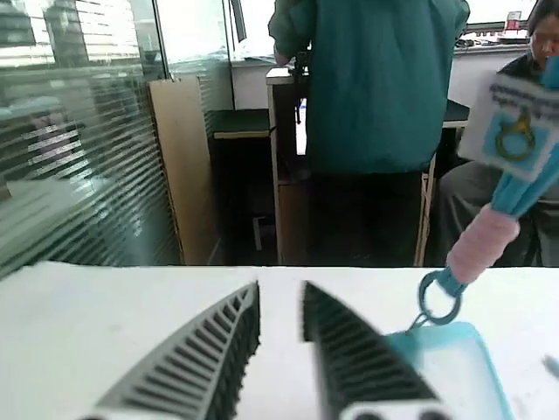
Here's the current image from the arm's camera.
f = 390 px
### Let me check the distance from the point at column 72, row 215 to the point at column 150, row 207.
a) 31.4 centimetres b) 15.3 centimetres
a

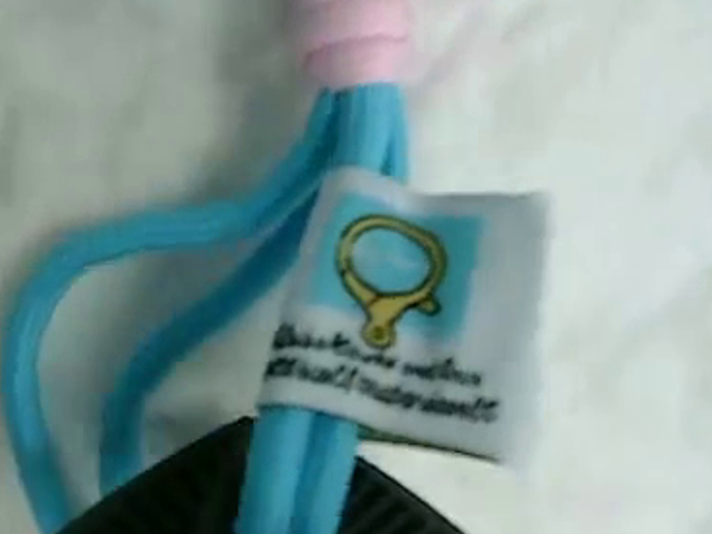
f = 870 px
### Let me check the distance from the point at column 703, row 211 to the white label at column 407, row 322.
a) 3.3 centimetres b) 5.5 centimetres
b

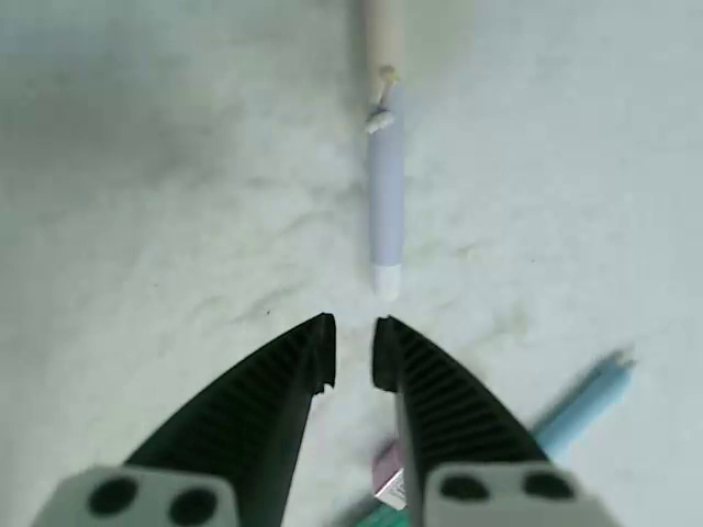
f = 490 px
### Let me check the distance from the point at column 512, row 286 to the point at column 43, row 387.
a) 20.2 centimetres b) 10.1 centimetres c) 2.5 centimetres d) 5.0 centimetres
a

